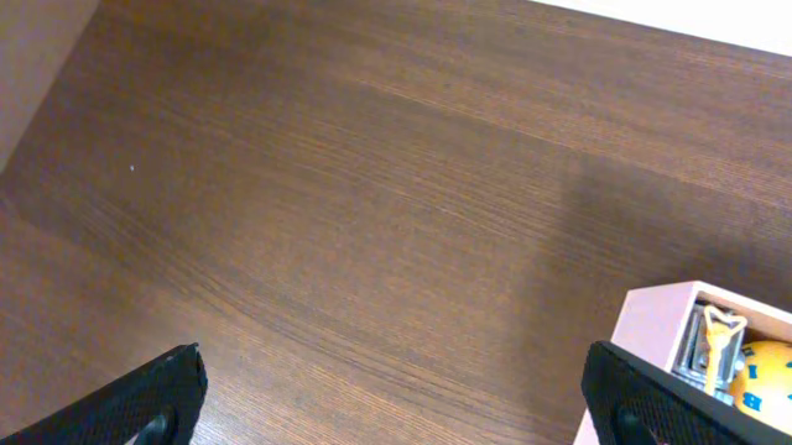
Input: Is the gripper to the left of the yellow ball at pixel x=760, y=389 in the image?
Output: yep
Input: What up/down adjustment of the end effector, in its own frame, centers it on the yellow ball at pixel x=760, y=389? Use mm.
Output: down by 147 millimetres
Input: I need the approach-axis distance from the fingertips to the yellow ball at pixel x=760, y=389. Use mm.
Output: around 121 millimetres
